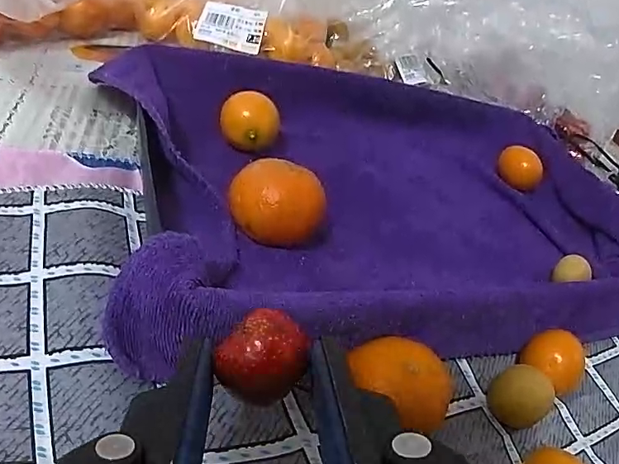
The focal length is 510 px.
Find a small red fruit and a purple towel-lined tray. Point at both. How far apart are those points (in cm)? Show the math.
Small red fruit: at (261, 351), depth ≈ 11.7 cm
Purple towel-lined tray: at (434, 299), depth ≈ 17.6 cm
Gap across the image ≈ 6.3 cm
Depth gap = 17.6 - 11.7 = 5.9 cm
Distance = √(gap across the image² + depth gap²) = √(6.3² + 5.9²) = 8.6 cm
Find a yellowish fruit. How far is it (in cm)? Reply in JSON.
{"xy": [570, 268], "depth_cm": 24.8}
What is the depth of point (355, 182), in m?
0.29
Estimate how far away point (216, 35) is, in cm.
39.4
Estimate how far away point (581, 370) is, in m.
0.19
